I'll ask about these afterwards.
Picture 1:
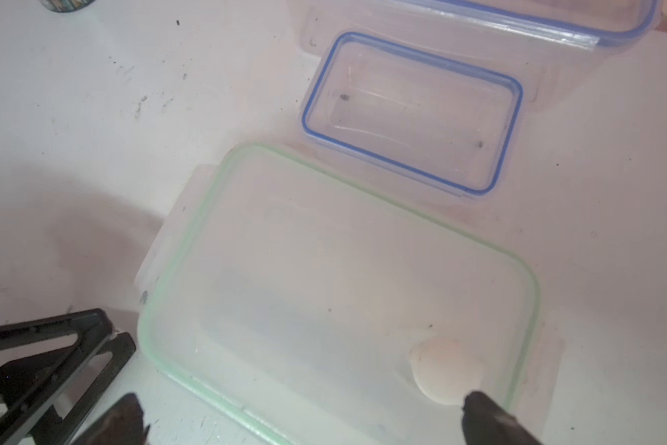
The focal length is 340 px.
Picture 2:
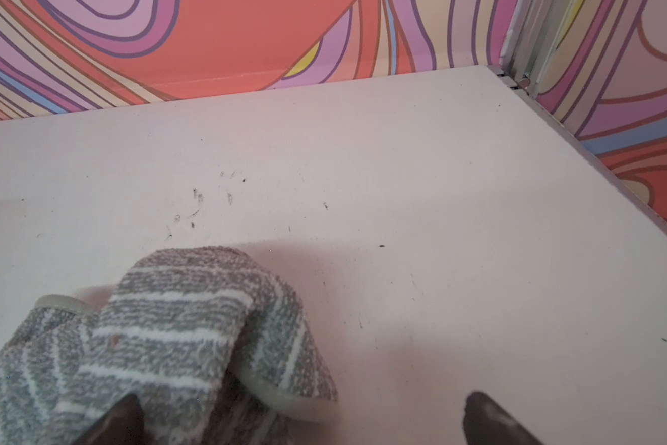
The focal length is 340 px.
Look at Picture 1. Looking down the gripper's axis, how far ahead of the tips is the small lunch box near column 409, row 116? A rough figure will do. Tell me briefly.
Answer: Looks like 9 inches.
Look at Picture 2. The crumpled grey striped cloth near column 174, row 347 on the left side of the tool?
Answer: Yes.
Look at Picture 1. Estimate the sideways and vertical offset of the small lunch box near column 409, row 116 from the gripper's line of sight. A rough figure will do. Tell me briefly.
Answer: Move 3 inches to the right and 1 inch up.
